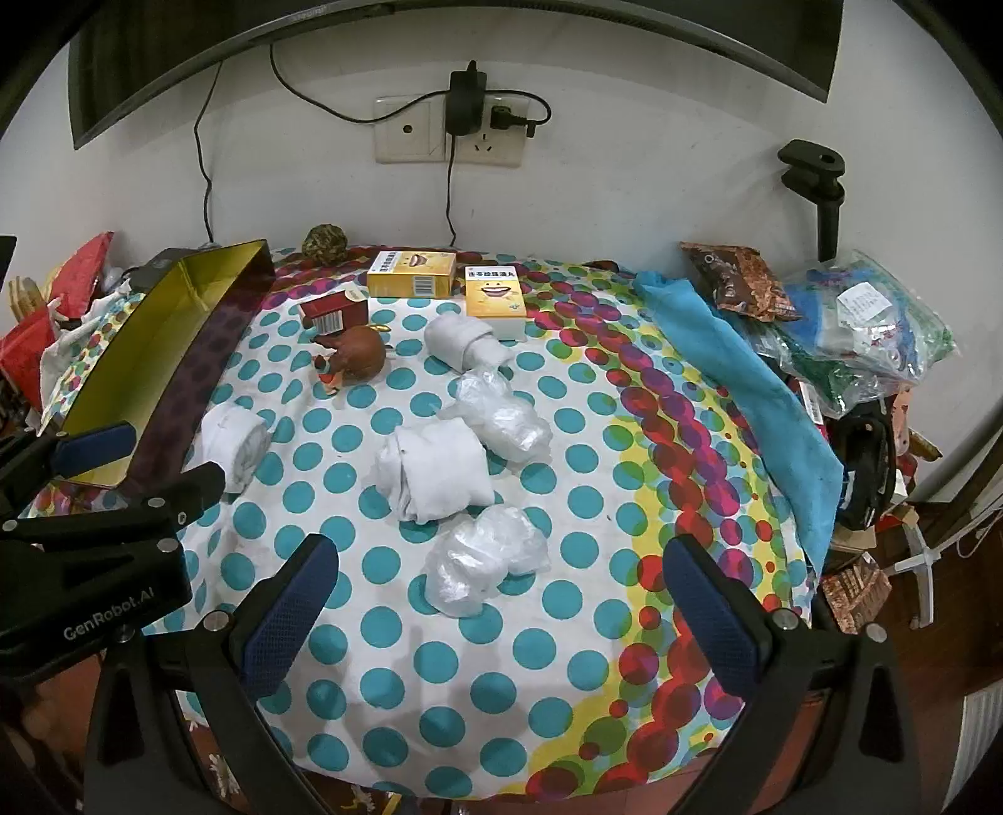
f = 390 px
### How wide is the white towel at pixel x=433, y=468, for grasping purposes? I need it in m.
0.065 meters

